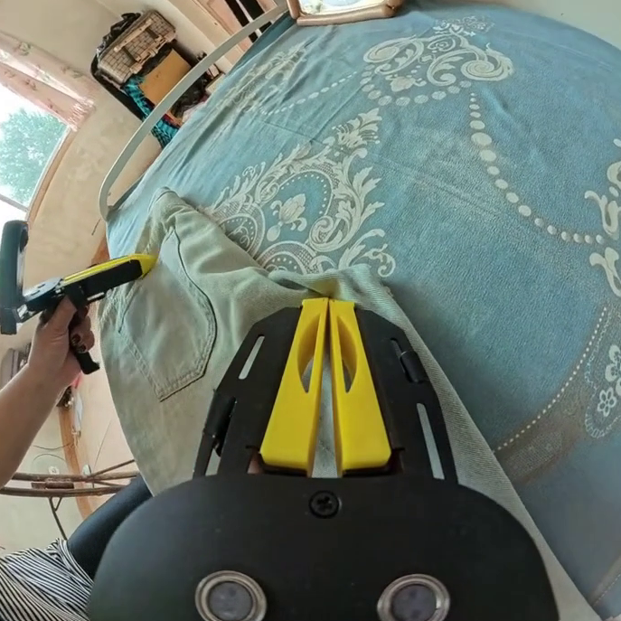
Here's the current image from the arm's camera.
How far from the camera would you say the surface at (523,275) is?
14.6 centimetres
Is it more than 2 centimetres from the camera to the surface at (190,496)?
yes
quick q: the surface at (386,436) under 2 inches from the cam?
no
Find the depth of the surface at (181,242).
29.1 centimetres
